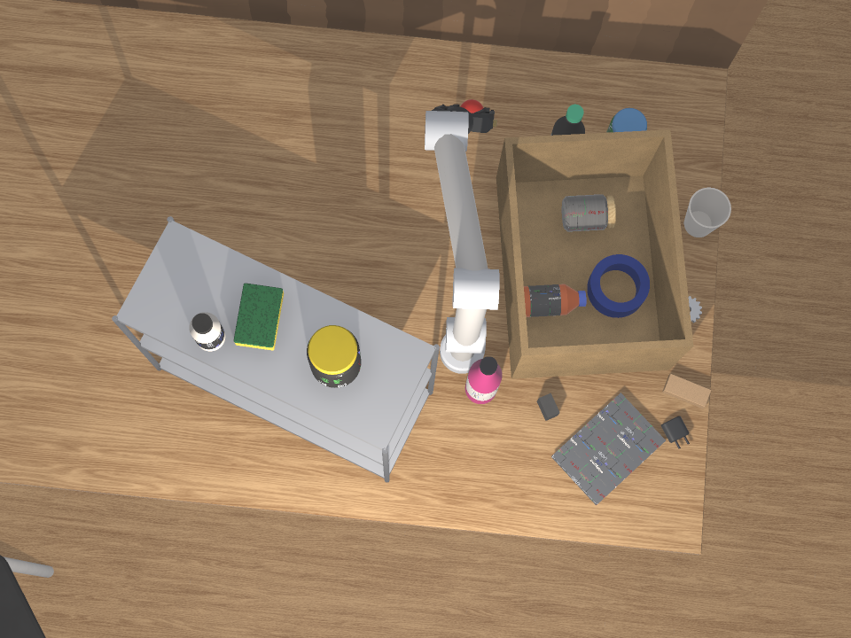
Input: Depth ordering question: the bottle at 206,331 in front of the book at 608,448 relative to the camera?
Output: Yes
Input: Find the depth of the plug at 675,430. (in metres) Leave out the unit.
Output: 2.55
Input: Less than 4.3 m between the lens and the point at 308,280?
Output: Yes
Input: Estimate the true distance between the bottle at 206,331 and the plug at 675,430. (in metres) Leave out the unit.
Output: 0.95
Input: Q: distance between the point at 82,408 and the point at 308,280, in metres? Leave out the unit.
Output: 0.48
Input: Report the point-to-point distance between the point at 580,315 and the book at 608,448. (in metres) Leave out the unit.
Output: 0.26
Input: Please compute the straight-line distance between the point at 451,432 and the point at 274,591. (in metres) Leave out the unit.
Output: 0.97
Input: So how far away from us is the point at 660,321 in this picture, in metres? Leave out the unit.
Output: 2.58
